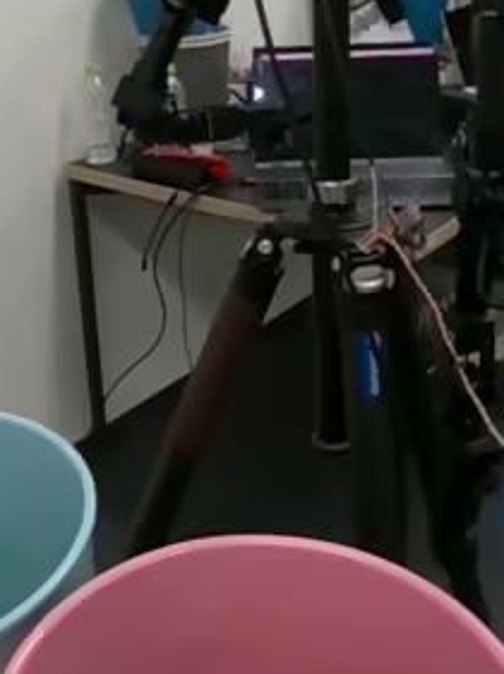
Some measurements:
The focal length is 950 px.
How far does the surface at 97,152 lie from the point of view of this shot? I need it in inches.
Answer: 75.4 in
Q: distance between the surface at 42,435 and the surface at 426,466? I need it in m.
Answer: 0.526 m
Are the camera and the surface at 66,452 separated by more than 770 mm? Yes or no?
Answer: no
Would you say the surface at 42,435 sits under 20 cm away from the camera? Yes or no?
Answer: no
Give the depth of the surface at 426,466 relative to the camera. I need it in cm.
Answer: 88.2 cm
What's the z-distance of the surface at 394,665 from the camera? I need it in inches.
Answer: 13.9 in
